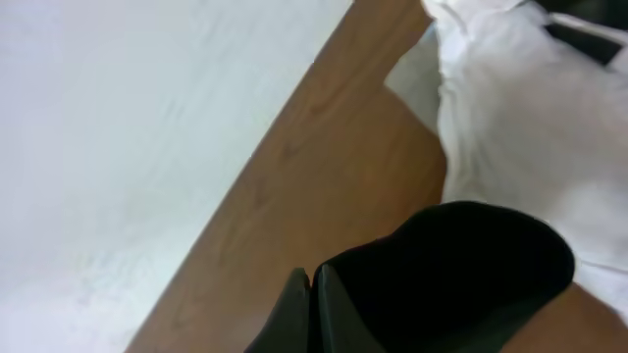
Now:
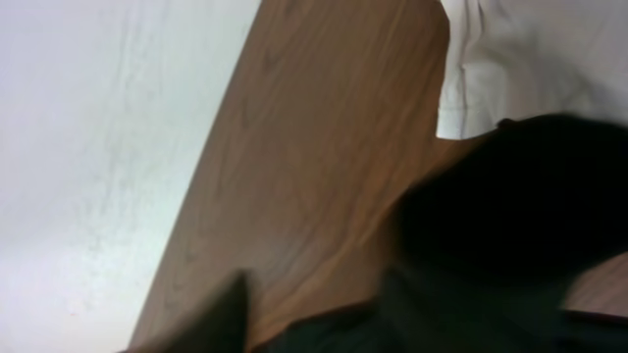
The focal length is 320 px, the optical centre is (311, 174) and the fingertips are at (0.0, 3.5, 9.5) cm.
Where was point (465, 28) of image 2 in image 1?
[461, 167]
